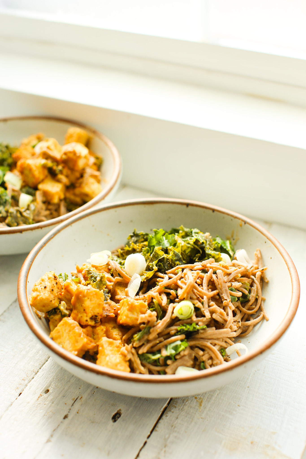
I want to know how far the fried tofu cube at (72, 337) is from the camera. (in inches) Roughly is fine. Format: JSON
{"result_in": 13}

